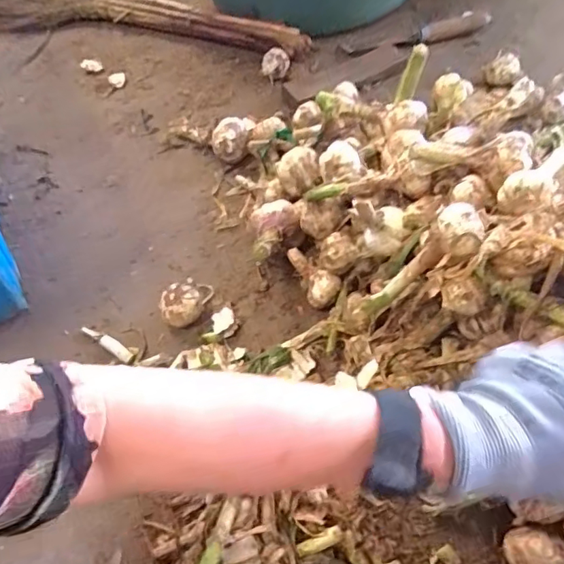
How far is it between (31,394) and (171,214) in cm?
56.3

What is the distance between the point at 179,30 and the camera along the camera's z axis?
3.393 feet

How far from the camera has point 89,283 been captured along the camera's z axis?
69.5cm

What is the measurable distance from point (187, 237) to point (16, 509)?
54.3 cm

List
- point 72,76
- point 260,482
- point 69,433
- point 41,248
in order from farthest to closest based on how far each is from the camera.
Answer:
point 72,76
point 41,248
point 260,482
point 69,433

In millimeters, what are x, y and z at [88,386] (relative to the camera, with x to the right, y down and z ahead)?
(-90, 49, 230)

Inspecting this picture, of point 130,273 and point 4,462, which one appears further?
point 130,273

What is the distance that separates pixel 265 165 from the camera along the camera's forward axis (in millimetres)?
775

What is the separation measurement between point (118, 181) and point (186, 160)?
11.0 cm

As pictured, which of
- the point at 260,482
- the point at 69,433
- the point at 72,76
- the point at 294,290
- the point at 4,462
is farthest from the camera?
the point at 72,76

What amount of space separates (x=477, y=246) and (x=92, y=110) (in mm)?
715

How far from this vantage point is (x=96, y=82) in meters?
0.955

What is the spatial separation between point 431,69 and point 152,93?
48.3 cm

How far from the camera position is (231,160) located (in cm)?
79.7

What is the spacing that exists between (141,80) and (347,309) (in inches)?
24.70

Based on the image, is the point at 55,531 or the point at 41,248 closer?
the point at 55,531

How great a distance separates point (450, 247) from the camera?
1.541ft

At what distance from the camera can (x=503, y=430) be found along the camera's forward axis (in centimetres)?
27.7

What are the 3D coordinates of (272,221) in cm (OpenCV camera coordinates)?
(-1.3, -7.0, 64.6)

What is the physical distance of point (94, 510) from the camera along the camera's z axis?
1.626 feet

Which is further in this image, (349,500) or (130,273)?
(130,273)

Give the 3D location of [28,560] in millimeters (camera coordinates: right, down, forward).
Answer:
(-259, 283, 477)

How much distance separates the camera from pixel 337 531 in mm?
449
